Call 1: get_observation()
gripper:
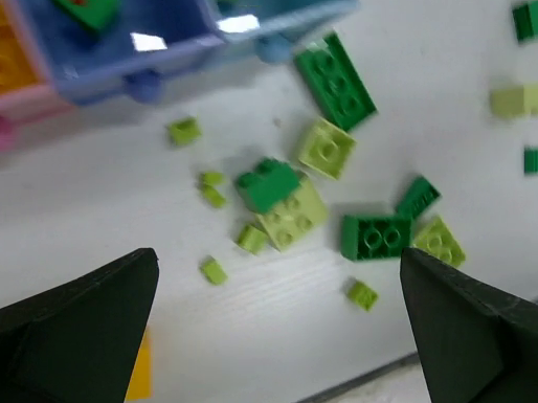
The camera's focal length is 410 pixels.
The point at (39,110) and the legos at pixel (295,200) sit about 15.0cm from each other.
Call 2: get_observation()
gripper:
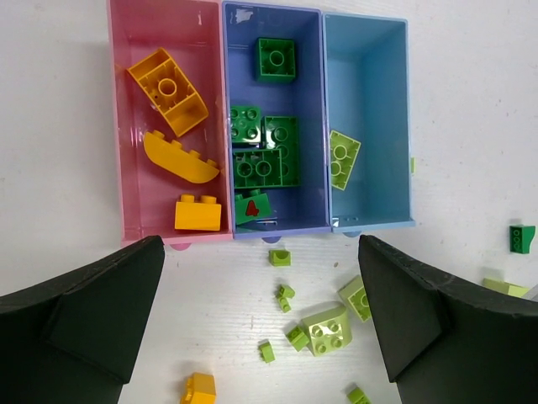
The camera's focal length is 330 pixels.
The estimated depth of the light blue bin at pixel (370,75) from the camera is 31.3cm.
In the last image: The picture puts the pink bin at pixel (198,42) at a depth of 28.1cm.
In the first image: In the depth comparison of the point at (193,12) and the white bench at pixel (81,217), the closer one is the point at (193,12).
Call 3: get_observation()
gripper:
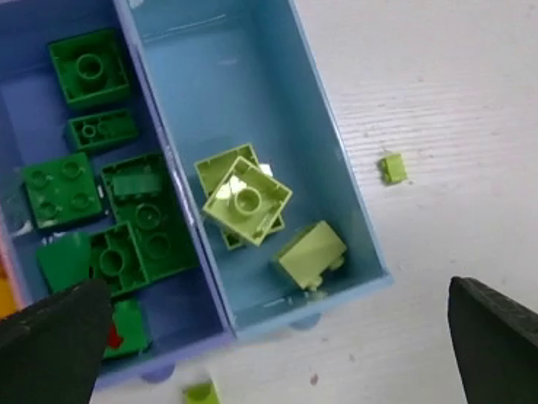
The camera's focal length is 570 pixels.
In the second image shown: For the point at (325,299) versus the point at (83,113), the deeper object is the point at (325,299).
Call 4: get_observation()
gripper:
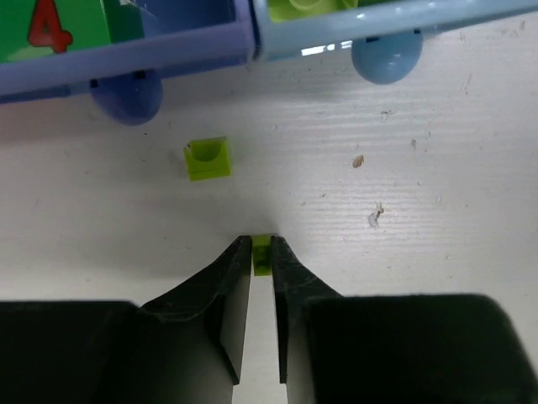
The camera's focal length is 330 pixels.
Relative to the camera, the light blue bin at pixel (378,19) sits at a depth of 5.3cm.
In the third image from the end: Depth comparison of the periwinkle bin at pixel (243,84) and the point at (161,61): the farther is the periwinkle bin at pixel (243,84).
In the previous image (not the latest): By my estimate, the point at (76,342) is 13.1cm from the camera.
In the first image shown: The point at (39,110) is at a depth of 20.5cm.
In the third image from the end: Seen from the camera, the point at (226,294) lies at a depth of 30.7cm.
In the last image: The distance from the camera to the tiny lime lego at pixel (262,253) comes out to 14.7cm.
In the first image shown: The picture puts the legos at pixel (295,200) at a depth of 26.8cm.
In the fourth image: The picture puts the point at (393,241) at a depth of 15.6cm.
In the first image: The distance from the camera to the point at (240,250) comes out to 28.0cm.
